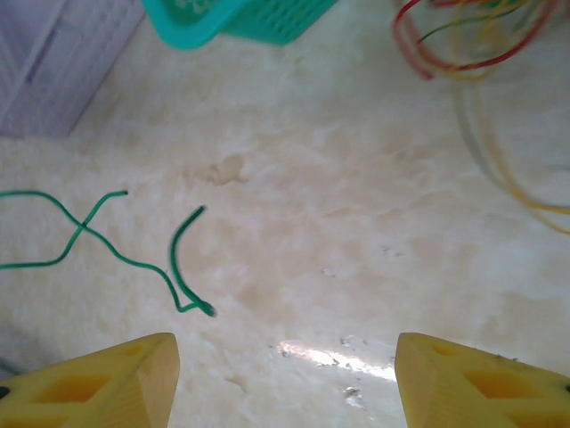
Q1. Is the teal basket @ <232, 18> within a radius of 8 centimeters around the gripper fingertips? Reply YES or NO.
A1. NO

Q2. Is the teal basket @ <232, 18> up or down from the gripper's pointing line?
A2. up

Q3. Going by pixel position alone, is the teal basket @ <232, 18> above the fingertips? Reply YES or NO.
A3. YES

